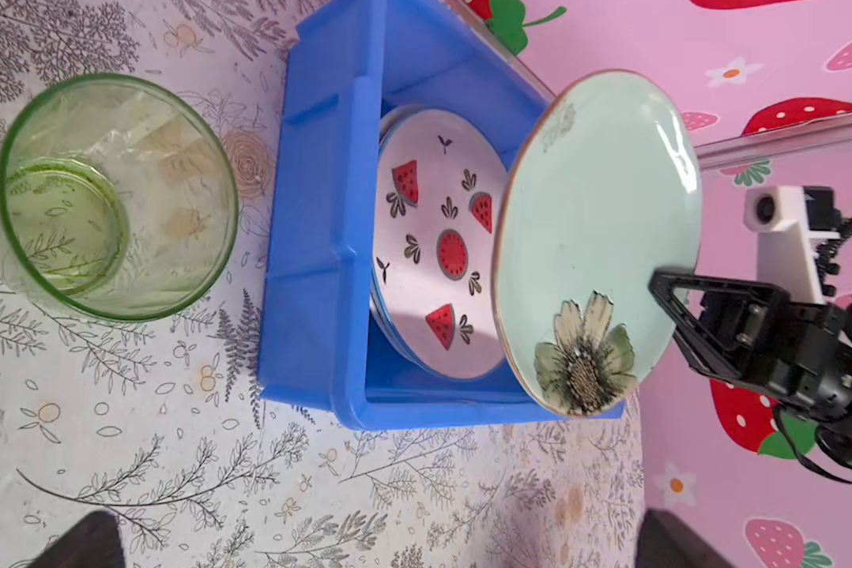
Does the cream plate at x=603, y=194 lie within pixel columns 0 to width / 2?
No.

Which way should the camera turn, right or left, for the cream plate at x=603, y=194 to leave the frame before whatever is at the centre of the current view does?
Left.

